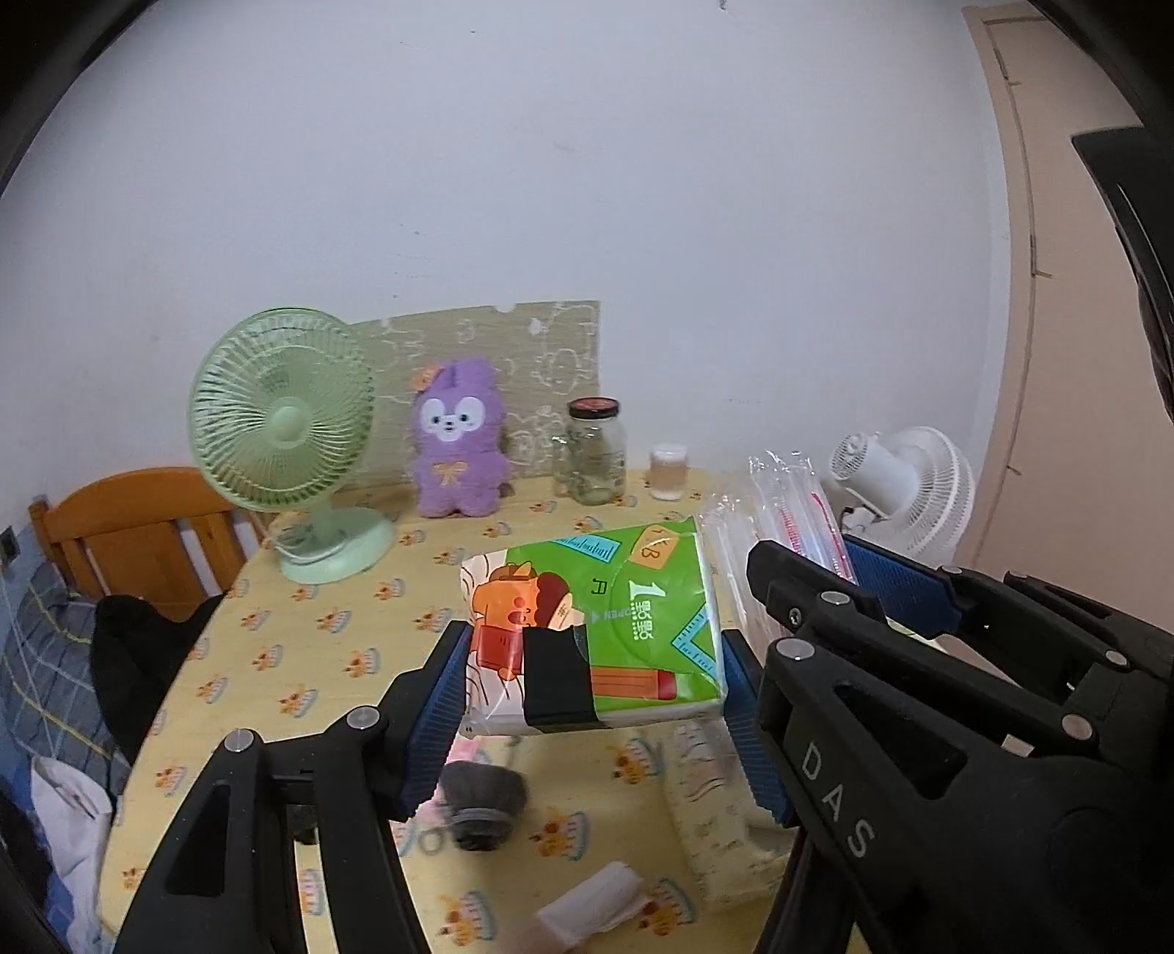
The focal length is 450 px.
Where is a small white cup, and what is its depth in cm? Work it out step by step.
Position in the image: (670, 470)
Edge pixels: (664, 500), (670, 445)
Apparent size = sqrt((670 - 664)^2 + (500 - 445)^2) = 55 px
True size: about 8.2 cm
Depth = focal length * true size / apparent size = 450 * 8.2 / 55 = 67.1 cm
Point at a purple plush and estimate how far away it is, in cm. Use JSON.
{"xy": [459, 437], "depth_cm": 58.5}
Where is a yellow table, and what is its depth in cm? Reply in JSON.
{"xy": [309, 639], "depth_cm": 39.4}
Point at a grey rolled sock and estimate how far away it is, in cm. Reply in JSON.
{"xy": [485, 797], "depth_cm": 23.1}
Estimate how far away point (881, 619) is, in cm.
8.3
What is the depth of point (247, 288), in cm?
49.1
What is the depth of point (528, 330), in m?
0.63
